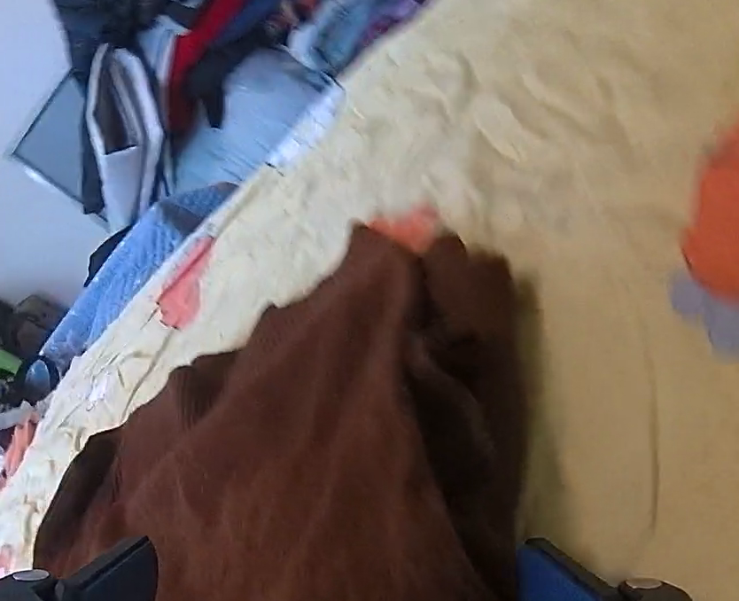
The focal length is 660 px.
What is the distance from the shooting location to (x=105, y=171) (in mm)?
1806

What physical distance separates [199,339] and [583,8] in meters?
0.345

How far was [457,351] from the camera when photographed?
203 mm

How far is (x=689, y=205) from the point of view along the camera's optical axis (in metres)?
0.193

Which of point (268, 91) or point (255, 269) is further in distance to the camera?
point (268, 91)

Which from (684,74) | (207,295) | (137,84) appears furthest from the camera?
(137,84)

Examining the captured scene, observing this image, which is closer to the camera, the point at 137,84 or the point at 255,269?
the point at 255,269

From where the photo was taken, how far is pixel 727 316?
160 mm

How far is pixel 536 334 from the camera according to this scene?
0.215 meters

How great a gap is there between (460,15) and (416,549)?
0.426 metres

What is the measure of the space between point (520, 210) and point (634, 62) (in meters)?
0.089

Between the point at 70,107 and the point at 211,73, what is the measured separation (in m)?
0.811

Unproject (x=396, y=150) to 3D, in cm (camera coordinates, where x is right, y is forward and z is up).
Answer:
(1.7, 40.3, 9.4)

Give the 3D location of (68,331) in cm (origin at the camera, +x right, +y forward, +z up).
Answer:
(-53.1, 108.4, -4.4)

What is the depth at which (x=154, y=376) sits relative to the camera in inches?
20.38

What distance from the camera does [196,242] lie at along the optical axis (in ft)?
2.183

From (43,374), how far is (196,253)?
656mm

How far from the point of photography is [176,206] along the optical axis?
1.030 meters

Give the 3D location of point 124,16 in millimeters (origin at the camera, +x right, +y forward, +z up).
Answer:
(-698, 1723, 857)

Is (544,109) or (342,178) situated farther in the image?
(342,178)

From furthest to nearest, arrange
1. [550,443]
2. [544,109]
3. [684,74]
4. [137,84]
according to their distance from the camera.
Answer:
1. [137,84]
2. [544,109]
3. [684,74]
4. [550,443]

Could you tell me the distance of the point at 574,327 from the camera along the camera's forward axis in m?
0.204

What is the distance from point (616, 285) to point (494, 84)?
19.1cm
